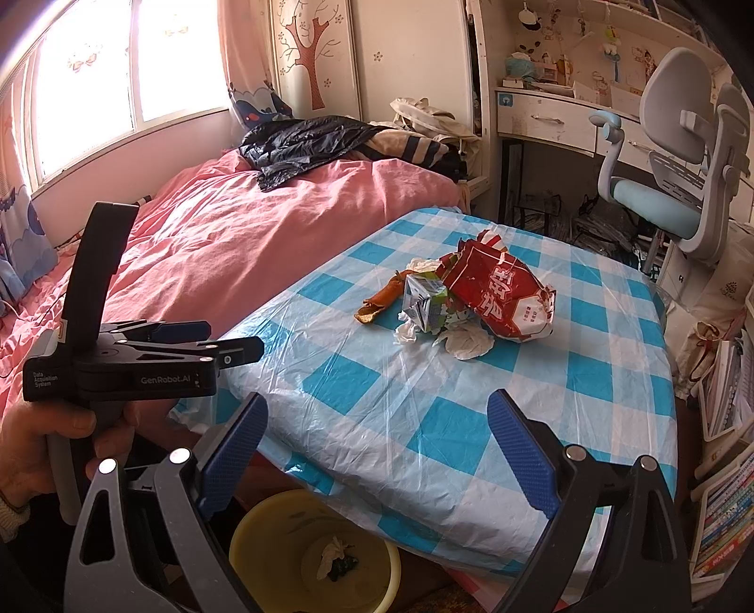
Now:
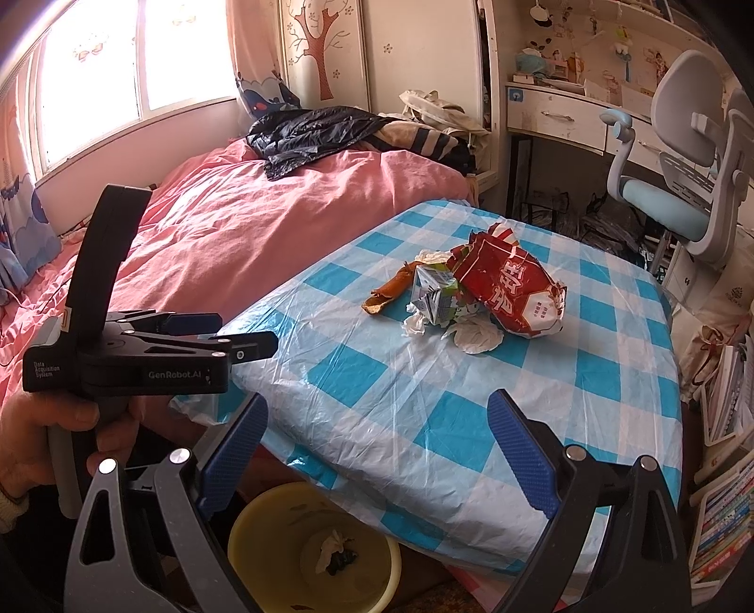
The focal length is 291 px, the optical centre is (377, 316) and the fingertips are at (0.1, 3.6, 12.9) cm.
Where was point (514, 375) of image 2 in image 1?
[505, 379]
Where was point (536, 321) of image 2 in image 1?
[525, 326]
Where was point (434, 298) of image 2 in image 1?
[425, 306]
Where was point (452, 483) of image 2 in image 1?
[444, 486]
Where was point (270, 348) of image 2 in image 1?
[255, 352]
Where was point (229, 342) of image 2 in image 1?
[216, 348]
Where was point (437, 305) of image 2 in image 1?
[428, 313]
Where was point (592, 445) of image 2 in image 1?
[585, 446]
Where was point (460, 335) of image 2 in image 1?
[451, 341]
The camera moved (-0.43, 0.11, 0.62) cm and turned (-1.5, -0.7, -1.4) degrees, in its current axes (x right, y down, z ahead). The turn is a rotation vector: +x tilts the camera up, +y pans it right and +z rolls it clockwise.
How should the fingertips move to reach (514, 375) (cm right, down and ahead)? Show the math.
In image 1: (505, 379)
Lens distortion: small
Corrected for the turn = (505, 379) rotated by (1.5, 0.7, 1.4) degrees = (507, 375)
Disparity in x = 507 - 514 = -7 px, too small to triangulate
Depth by eye ~ 23.4 cm
Right of the camera ~ 12.2 cm
Down from the camera ~ 5.2 cm
Offset = (right, down, depth) - fingertips = (12.2, 5.2, 23.4) - (0.1, 3.6, 12.9) = (12.1, 1.6, 10.5) cm
If I closed now, would that point be between the fingertips? no
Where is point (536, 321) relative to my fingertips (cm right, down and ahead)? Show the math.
In image 1: (525, 326)
Lens distortion: too large to triangulate
Depth by eye ~ 24.3 cm
Right of the camera ~ 14.9 cm
Down from the camera ~ 0.5 cm
Offset = (right, down, depth) - fingertips = (14.9, 0.5, 24.3) - (0.1, 3.6, 12.9) = (14.8, -3.1, 11.4) cm
If I closed now, would that point be between the fingertips? no
